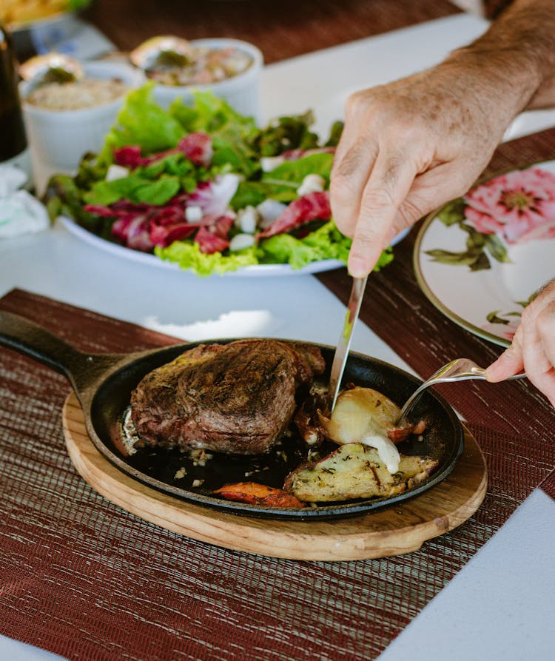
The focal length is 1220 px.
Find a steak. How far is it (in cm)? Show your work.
Position in the image: (226, 395)
Endpoints: (132, 419), (323, 368)
Apparent size = √((323 − 132)² + (419 − 368)²) = 198 px
True size ≈ 11.7 cm
Distance from the camera = focal length × true size / apparent size = 1220 × 11.7 / 198 = 72.1 cm
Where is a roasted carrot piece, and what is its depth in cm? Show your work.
Position in the image: (258, 494)
Endpoints: (216, 489), (303, 502)
Apparent size = √((303 − 216)² + (502 − 489)²) = 88 px
True size ≈ 5.0 cm
Distance from the camera = focal length × true size / apparent size = 1220 × 5.0 / 88 = 69.3 cm
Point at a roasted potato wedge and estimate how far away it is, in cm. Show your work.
Position in the image: (355, 475)
Endpoints: (286, 482), (436, 466)
Apparent size = √((436 − 286)² + (482 − 466)²) = 151 px
True size ≈ 8.6 cm
Distance from the camera = focal length × true size / apparent size = 1220 × 8.6 / 151 = 69.5 cm
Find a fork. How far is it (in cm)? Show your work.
Position in the image: (445, 377)
Endpoints: (395, 422), (524, 373)
Apparent size = √((524 − 395)² + (422 − 373)²) = 138 px
True size ≈ 8.2 cm
Distance from the camera = focal length × true size / apparent size = 1220 × 8.2 / 138 = 72.5 cm
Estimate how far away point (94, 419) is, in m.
0.742
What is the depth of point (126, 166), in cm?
102.7
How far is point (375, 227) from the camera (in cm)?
77.2
